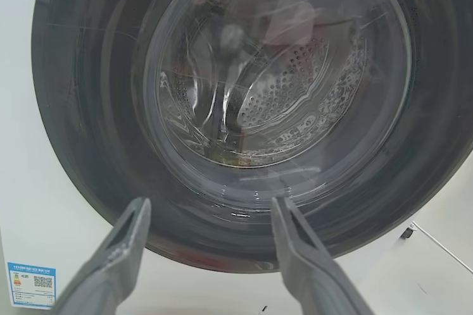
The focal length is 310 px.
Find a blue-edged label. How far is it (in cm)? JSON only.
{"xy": [31, 279], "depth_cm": 49.2}
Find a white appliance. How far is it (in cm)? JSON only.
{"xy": [400, 38], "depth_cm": 31.5}
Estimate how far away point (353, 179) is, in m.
0.415
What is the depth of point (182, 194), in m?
0.400
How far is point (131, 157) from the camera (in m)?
0.360
